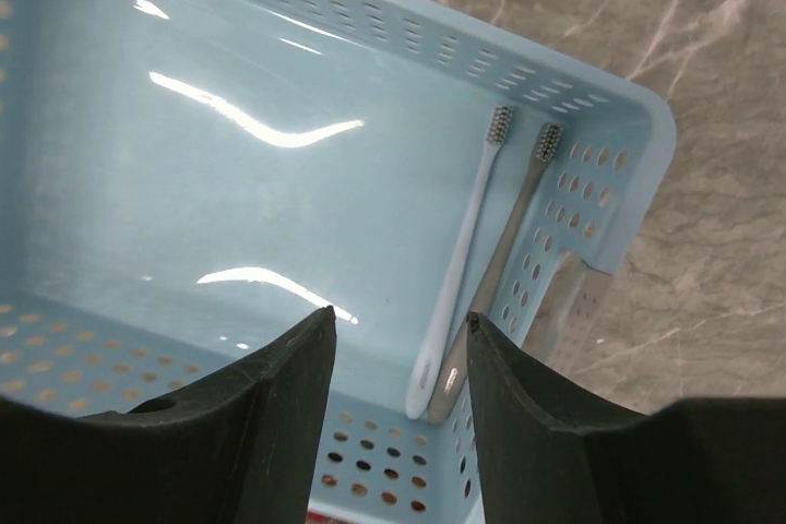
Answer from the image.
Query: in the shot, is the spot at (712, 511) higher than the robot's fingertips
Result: no
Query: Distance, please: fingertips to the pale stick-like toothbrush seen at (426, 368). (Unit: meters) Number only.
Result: 0.14
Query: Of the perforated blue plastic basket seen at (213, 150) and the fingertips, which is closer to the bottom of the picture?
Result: the fingertips
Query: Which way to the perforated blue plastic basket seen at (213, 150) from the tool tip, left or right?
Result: left
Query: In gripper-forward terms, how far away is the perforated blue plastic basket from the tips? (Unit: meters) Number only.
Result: 0.12
